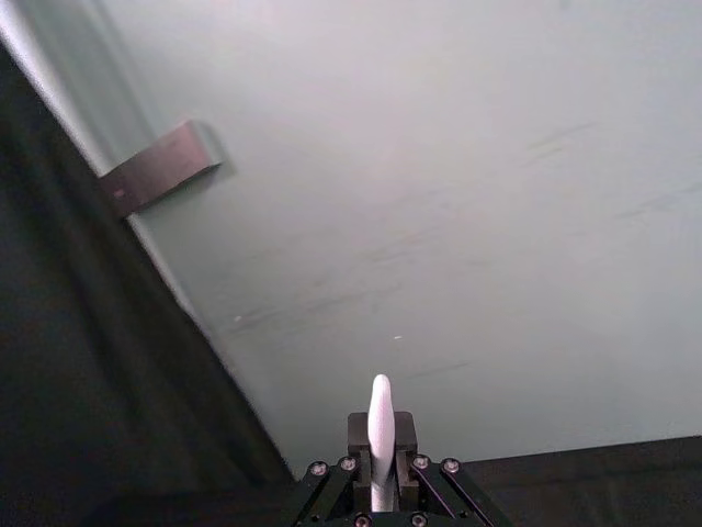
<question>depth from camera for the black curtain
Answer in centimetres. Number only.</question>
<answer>86.9</answer>
